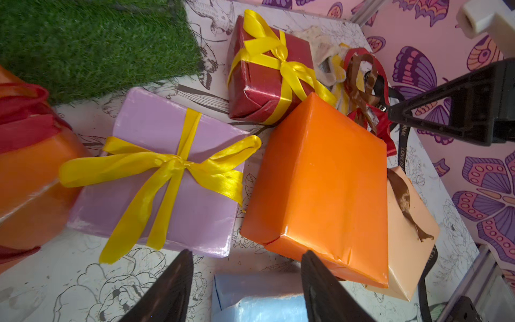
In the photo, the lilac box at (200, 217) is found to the left of the gripper.
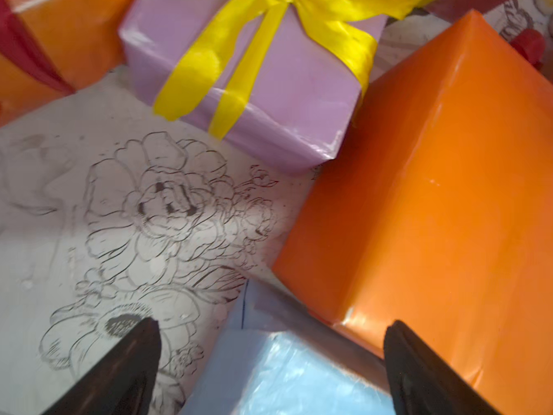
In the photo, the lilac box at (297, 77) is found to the right of the gripper.
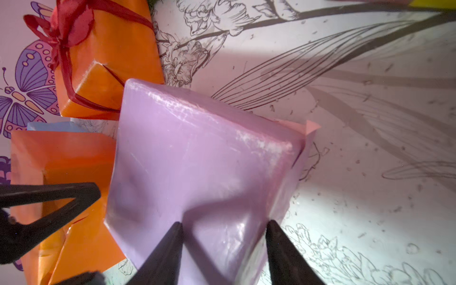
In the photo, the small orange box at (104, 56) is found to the left of the gripper.
